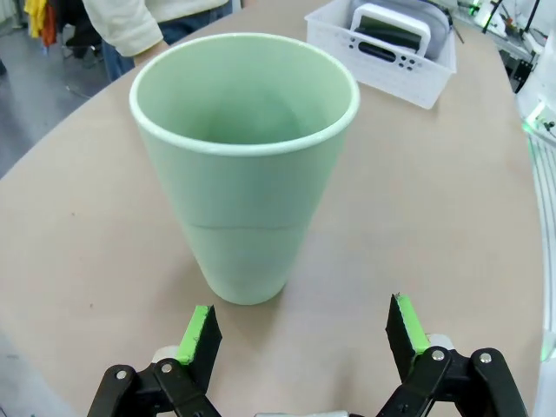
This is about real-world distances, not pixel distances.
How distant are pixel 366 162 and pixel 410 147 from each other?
2.83 inches

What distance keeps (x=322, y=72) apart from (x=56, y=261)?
25.6 centimetres

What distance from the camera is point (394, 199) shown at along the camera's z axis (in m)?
0.294

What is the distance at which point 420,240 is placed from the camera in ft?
0.887

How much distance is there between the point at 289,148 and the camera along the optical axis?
91 mm

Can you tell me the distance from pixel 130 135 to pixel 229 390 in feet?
0.908

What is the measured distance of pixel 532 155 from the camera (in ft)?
1.994

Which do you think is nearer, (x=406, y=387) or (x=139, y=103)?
(x=406, y=387)

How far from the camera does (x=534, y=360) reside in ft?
0.680

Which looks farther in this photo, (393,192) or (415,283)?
(393,192)

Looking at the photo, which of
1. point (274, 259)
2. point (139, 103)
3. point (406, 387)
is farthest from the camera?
point (274, 259)

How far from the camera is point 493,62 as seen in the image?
0.587m

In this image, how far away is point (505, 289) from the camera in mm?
248

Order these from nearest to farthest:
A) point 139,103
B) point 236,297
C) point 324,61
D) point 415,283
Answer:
point 139,103 → point 324,61 → point 236,297 → point 415,283

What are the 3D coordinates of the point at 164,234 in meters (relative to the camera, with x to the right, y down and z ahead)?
(-0.100, 0.009, 0.248)

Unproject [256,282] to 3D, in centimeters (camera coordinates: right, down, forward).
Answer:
(-1.6, 3.5, 18.3)

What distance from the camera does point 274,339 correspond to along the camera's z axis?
0.212 metres

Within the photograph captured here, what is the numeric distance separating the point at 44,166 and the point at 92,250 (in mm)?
145

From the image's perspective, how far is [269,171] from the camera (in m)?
0.098

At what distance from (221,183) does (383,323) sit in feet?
0.594

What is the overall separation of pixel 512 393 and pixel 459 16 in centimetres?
206.5

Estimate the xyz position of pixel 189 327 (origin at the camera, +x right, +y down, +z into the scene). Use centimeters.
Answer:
(-3.7, 4.1, 11.5)

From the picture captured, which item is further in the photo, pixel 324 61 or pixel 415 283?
pixel 415 283
